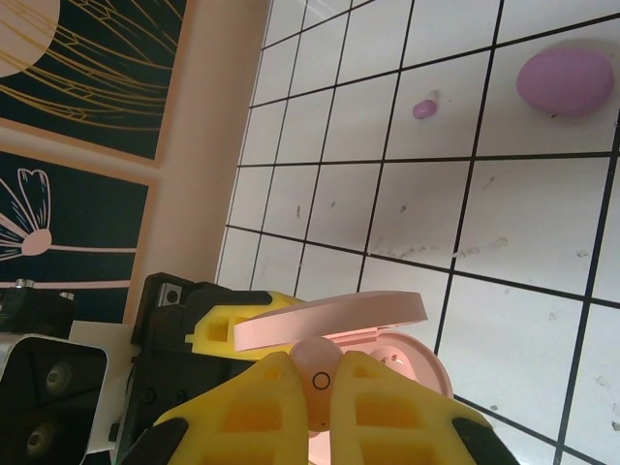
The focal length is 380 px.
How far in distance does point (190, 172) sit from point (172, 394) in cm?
56.0

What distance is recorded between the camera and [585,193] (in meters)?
0.265

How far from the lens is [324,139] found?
19.07 inches

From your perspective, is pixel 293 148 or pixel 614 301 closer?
pixel 614 301

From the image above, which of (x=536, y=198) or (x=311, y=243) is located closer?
(x=536, y=198)

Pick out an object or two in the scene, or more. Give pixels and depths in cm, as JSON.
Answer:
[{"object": "small purple bud", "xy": [424, 108], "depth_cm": 36.4}, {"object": "larger oval purple case", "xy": [565, 80], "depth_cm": 26.4}]

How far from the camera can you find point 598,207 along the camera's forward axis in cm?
25.9

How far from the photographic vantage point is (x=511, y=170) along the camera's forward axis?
1.002 feet

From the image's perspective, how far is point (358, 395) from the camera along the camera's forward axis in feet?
0.231

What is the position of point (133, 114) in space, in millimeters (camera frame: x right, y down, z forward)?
(-280, -193, 602)

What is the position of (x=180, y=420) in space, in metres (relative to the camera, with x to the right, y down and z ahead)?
(-0.021, 0.030, 0.062)

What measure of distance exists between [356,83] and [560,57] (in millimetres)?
230

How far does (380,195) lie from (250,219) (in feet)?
0.803

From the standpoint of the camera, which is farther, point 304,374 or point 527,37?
point 527,37

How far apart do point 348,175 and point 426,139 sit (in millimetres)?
103

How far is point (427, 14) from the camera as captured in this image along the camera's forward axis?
391 millimetres

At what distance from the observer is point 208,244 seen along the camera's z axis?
2.278ft

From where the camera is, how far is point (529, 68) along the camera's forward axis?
28.4 centimetres
